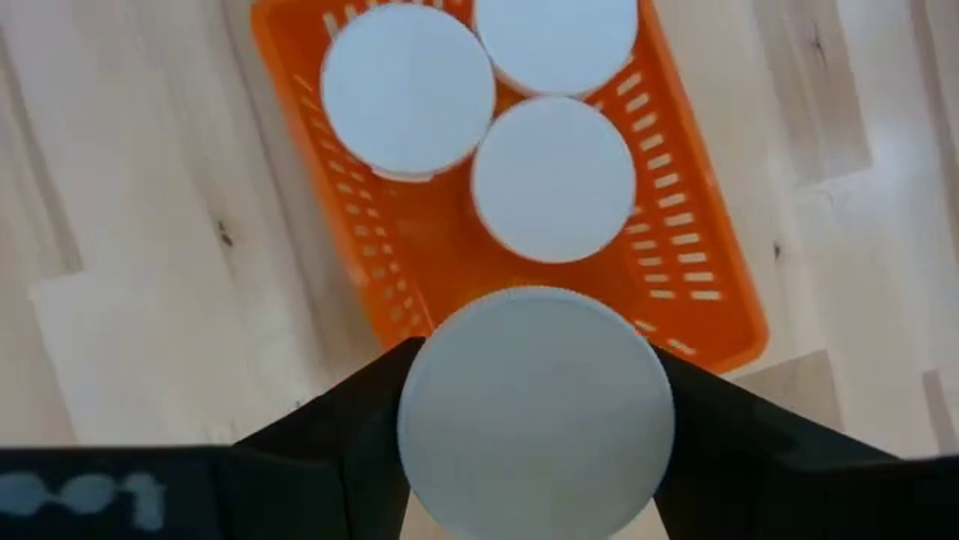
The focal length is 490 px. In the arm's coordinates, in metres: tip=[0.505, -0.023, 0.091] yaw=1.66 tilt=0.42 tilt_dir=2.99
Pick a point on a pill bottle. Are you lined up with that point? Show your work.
Pill bottle: at (535, 413)
Where the gripper would land: (528, 360)
Gap right in the picture ≈ -0.005 m
Gap up in the picture ≈ -0.005 m
Picture right, in the arm's axes = (cos(yaw), sin(yaw)) = (cos(1.66), sin(1.66)) = (-0.089, 0.996)
Picture up, in the arm's axes = (-sin(yaw), cos(yaw)) = (-0.996, -0.089)
Move = gap right × picture right + gap up × picture up = -0.005 × (-0.089, 0.996) + (-0.005) × (-0.996, -0.089) = (0.005, -0.005) m
Target = tip + move = (0.505, -0.023) + (0.005, -0.005) = (0.510, -0.028) m
Length of the move = √(0.005² + (-0.005)²) = 0.007 m
Lined up (within 0.02 m)? 0.007 < 0.02, so yes
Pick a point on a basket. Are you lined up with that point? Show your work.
Basket: at (705, 257)
Where the gripper would land: (528, 360)
Gap right in the picture ≈ 0.070 m
Gap up in the picture ≈ 0.027 m
Picture right, in the arm's axes = (cos(yaw), sin(yaw)) = (cos(1.66), sin(1.66)) = (-0.089, 0.996)
Picture up, in the arm's axes = (-sin(yaw), cos(yaw)) = (-0.996, -0.089)
Move = gap right × picture right + gap up × picture up = 0.070 × (-0.089, 0.996) + 0.027 × (-0.996, -0.089) = (-0.033, 0.067) m
Target = tip + move = (0.505, -0.023) + (-0.033, 0.067) = (0.472, 0.044) m
Length of the move = √((-0.033)² + 0.067²) = 0.075 m
Lined up (within 0.02 m)? 0.075 ≥ 0.02, so no
